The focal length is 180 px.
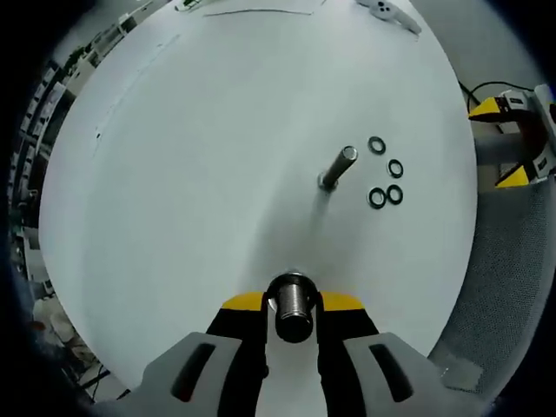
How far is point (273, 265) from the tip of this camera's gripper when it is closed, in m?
0.023

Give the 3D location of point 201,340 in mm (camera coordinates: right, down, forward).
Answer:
(-34, 51, 53)

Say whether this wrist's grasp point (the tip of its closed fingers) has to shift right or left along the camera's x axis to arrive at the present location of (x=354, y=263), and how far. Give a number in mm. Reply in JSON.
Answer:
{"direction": "right", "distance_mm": 58}

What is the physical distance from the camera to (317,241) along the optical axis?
5.75 inches

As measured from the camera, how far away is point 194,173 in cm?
15.2

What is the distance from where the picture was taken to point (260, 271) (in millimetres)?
144

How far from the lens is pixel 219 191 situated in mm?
150

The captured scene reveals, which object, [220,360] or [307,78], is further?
[307,78]

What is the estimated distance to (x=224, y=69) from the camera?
0.544 feet

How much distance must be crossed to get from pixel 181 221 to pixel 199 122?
102mm

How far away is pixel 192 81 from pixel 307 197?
0.205m

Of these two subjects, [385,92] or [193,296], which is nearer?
[193,296]

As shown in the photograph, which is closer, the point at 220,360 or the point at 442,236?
the point at 220,360

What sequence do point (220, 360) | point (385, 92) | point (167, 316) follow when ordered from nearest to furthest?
point (220, 360) → point (167, 316) → point (385, 92)

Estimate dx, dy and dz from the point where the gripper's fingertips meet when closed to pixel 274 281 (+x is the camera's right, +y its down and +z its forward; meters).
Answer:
(-0.007, 0.001, 0.002)

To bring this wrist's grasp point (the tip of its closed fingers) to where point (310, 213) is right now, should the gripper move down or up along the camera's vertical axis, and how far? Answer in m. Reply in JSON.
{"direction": "up", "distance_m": 0.049}

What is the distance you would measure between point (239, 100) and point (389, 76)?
0.195 m

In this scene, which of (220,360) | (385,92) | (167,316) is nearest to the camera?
(220,360)

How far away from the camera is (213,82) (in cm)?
16.3

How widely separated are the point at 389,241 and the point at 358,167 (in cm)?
7.2

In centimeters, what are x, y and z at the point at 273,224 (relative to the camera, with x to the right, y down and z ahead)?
(-1.2, 1.0, 14.7)

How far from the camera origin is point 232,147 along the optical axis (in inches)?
6.06

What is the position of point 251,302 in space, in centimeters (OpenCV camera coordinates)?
(-1.9, 4.7, 8.6)

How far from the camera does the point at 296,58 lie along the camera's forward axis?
16.7 cm

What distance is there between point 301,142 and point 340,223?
0.077 metres

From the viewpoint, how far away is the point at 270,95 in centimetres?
16.0

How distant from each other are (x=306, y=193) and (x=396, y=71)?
22.8 cm
